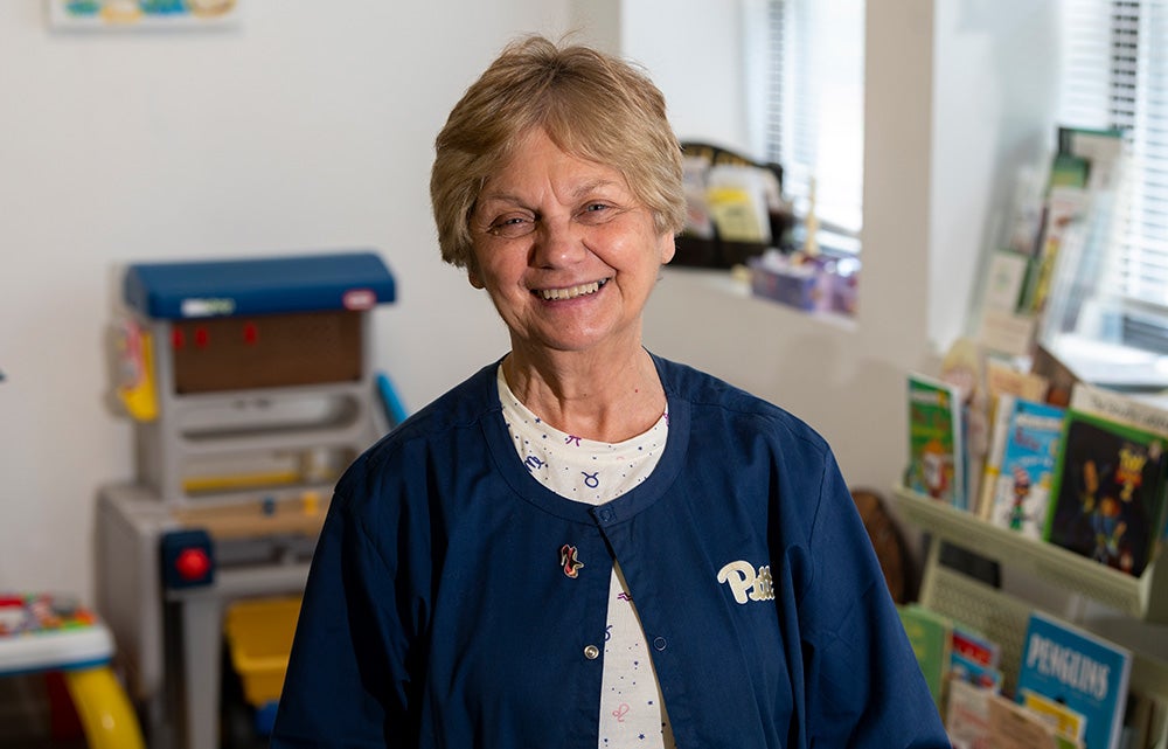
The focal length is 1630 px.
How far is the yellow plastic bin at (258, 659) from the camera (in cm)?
395.7
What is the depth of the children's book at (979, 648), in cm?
290.0
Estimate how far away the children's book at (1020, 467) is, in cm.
277.9
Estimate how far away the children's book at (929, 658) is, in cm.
294.7
